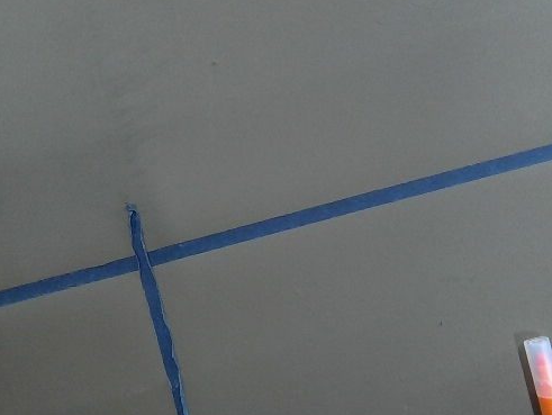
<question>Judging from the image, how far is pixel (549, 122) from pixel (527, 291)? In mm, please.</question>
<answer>110</answer>
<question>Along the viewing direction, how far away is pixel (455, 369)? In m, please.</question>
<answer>0.329</answer>
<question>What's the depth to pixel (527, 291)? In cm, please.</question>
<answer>32.9</answer>
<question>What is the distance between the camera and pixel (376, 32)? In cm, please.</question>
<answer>33.9</answer>
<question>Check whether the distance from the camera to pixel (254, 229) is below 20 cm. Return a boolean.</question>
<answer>False</answer>
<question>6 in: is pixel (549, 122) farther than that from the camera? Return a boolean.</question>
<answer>True</answer>
